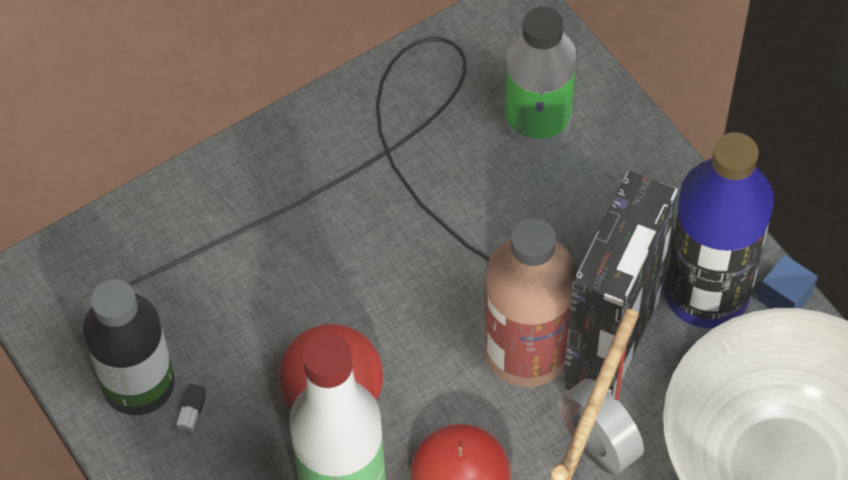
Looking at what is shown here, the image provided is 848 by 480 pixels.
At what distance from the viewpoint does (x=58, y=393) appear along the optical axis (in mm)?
1534

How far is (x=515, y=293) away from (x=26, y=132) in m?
1.41

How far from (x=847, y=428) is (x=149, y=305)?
1.662ft

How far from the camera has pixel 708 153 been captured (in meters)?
2.67

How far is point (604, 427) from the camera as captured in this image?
4.128 feet

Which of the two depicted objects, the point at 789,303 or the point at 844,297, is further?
the point at 844,297

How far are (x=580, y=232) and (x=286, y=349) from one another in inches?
10.07

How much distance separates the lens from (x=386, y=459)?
150.2cm

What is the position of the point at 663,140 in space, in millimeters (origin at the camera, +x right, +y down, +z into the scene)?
(188, -78, 1638)

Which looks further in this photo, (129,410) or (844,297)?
(844,297)

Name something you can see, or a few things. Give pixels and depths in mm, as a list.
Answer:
- bottle (528, 305): 1430 mm

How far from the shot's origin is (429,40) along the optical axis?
5.539 feet

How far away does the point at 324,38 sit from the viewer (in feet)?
9.08

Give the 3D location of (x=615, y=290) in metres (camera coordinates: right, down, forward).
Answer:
(0.128, 0.034, 1.388)

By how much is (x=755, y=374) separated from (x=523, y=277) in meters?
0.21

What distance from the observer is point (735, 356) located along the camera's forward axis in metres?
1.50

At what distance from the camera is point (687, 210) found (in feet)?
4.74
